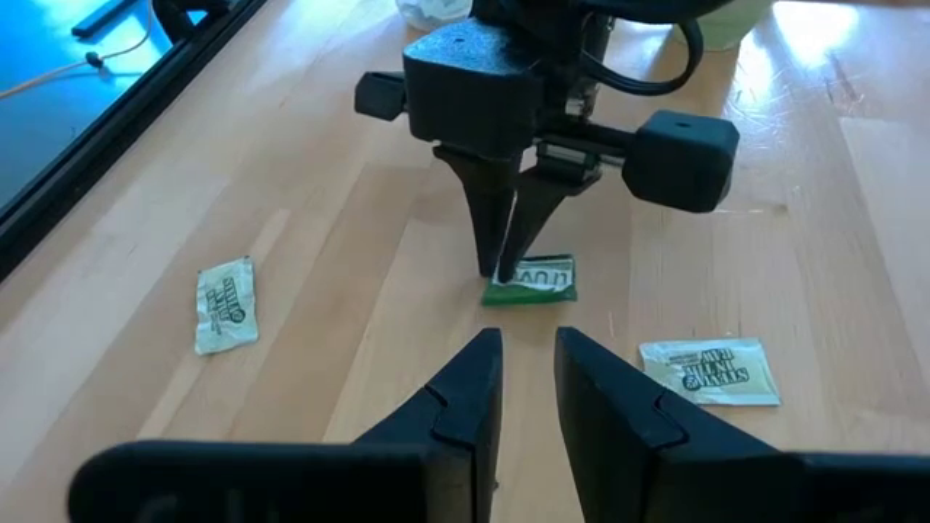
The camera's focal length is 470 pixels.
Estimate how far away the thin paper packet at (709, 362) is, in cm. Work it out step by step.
Actual size ≈ 3.3 cm
Edges: (709, 340), (709, 403)
Apparent size = 403 − 340 = 63 px
Distance from the camera = focal length × actual size / apparent size = 470 × 3.3 / 63 = 24.6 cm
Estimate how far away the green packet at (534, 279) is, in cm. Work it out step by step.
Actual size ≈ 4.9 cm
Edges: (489, 283), (574, 277)
Apparent size = √((574 − 489)² + (283 − 277)²) = 85 px
Distance from the camera = focal length × actual size / apparent size = 470 × 4.9 / 85 = 27.1 cm
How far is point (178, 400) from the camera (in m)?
0.24
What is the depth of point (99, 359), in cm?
26.0
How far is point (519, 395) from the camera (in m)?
0.24
